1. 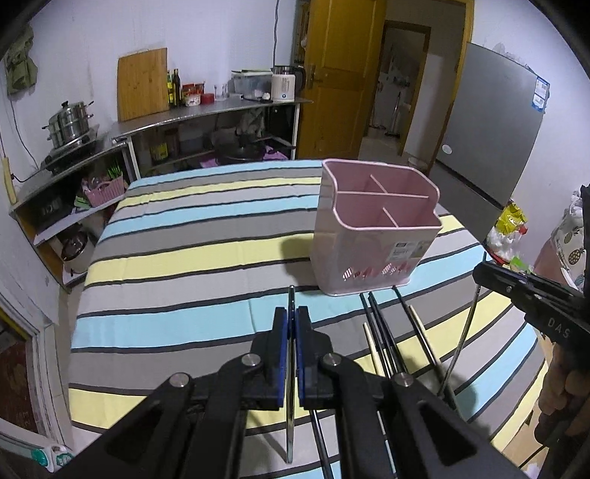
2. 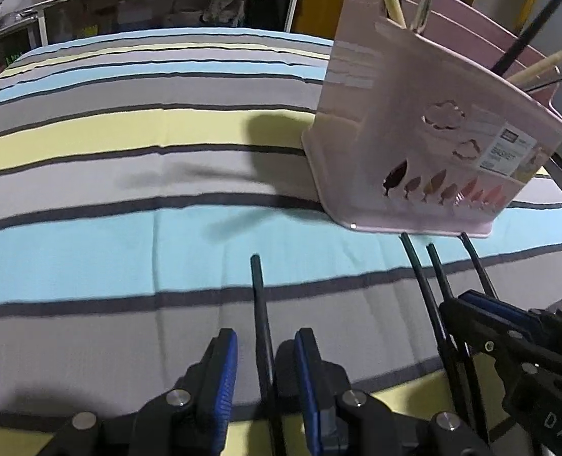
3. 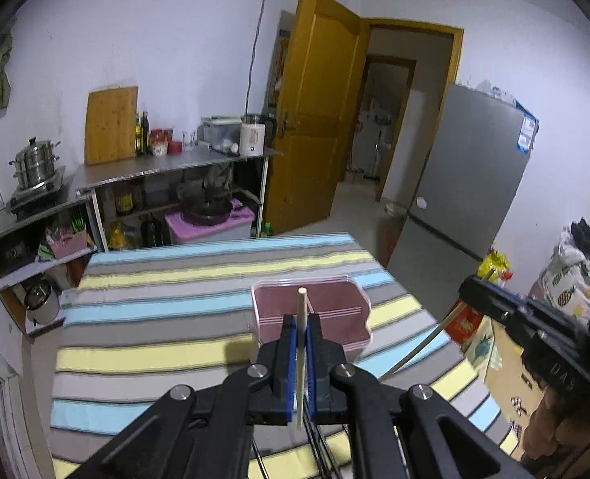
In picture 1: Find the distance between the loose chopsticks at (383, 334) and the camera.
0.251 meters

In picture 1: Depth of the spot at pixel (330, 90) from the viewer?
1.467 meters

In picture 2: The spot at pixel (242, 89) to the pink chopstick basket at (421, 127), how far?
0.169 meters

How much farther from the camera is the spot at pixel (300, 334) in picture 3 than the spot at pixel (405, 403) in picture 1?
0.058 meters

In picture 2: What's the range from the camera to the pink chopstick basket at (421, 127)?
0.128 meters

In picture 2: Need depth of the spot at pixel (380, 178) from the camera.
0.153 meters

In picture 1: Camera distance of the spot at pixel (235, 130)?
1.452 meters

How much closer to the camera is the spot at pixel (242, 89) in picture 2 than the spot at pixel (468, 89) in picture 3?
0.549 meters

